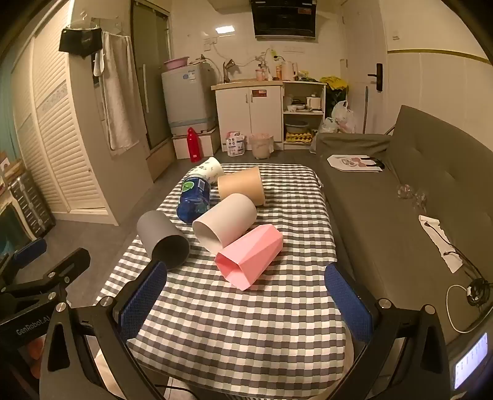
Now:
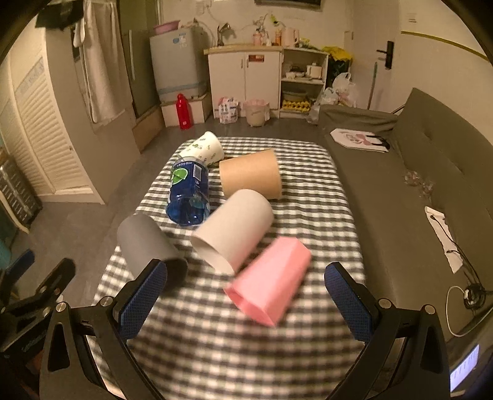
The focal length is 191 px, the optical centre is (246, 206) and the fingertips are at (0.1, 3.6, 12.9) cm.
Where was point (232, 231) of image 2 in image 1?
[223, 219]
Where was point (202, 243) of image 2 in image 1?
[202, 229]
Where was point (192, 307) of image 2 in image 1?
[189, 280]
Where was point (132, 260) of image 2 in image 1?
[148, 237]
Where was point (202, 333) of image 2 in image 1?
[195, 299]
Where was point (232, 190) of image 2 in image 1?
[226, 195]
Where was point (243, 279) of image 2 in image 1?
[227, 246]
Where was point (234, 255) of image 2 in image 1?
[223, 234]
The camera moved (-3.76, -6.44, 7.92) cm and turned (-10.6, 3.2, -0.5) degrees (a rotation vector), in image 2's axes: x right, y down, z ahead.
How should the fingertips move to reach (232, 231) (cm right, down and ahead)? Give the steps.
Match in image 1: (223, 219)
Lens distortion: small
Without the rotation = (223, 219) rotated by (10.6, -3.2, 0.5) degrees = (212, 183)
Disparity in y = 183 - 231 = -48 px
Pixels from centre = 183 - 206 = -23 px
Depth = (focal length * move down - pixels from centre * move ahead) / disparity = (191 * (-6.44) - (-23) * 7.92) / (-48) = (-1230.04 - (-182.16)) / (-48) = -1047.88 / (-48) = 21.8 cm
Right of the camera = (x - centre x) * depth / focal length = (232 - 246) * 21.8 / 191 = -1.6 cm
Down from the camera = (y - centre y) * depth / focal length = (231 - 206) * 21.8 / 191 = 2.9 cm
From the fingertips = (right, down, depth) - fingertips = (-1.6, 2.9, 21.8) - (0.1, 3.6, 12.9) = (-1.7, -0.7, 8.9) cm
Would closing now pinch that exact spot? no
